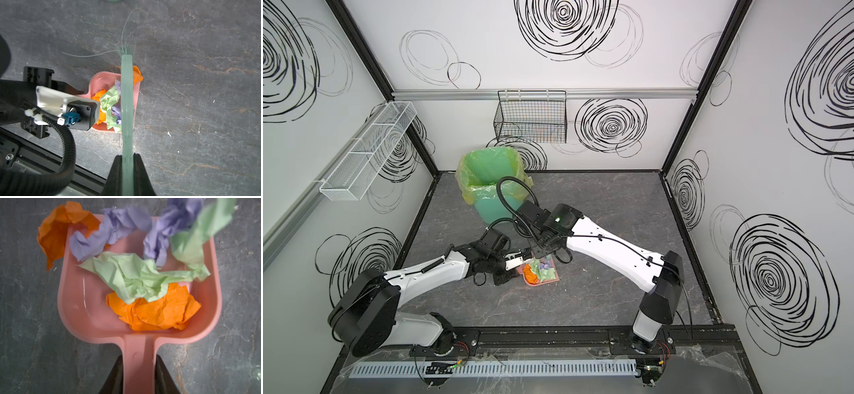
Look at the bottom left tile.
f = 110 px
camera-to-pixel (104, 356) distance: 128 mm.
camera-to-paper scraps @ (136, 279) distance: 94 mm.
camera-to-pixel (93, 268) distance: 103 mm.
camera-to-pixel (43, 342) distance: 137 mm.
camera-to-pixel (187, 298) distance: 99 mm.
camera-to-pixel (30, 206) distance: 145 mm.
